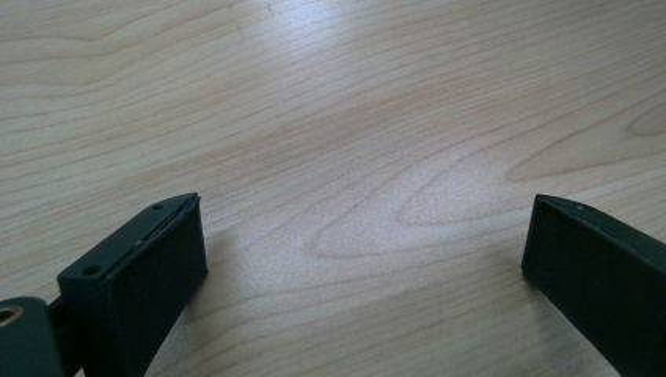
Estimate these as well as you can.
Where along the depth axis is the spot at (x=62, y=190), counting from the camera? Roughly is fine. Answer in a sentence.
The photo places the spot at (x=62, y=190) at a depth of 0.11 m.
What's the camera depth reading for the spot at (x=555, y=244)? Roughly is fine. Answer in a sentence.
From where the picture was taken, the spot at (x=555, y=244) is about 0.07 m away.
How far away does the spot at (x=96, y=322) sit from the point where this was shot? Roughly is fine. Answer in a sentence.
Looking through the camera, the spot at (x=96, y=322) is about 0.05 m away.
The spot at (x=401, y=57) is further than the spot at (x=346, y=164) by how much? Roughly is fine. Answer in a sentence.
The depth of the spot at (x=401, y=57) exceeds that of the spot at (x=346, y=164) by 0.02 m.
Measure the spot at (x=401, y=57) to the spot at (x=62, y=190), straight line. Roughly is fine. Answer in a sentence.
The spot at (x=62, y=190) lies at a distance from the spot at (x=401, y=57) of about 0.13 m.
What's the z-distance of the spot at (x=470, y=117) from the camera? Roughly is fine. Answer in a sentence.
The photo places the spot at (x=470, y=117) at a depth of 0.12 m.
